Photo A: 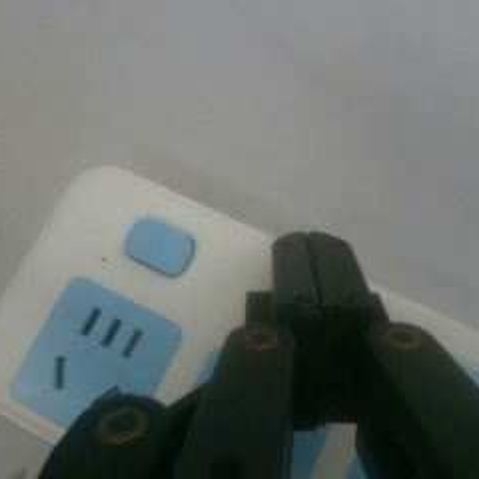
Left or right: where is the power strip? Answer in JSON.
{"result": "left"}
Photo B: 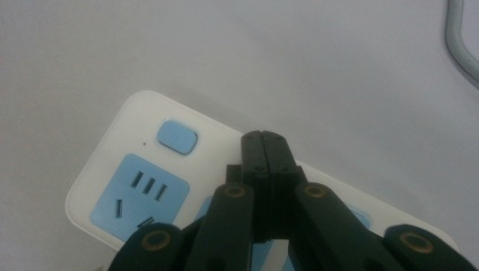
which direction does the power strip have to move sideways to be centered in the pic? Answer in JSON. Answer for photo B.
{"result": "right"}
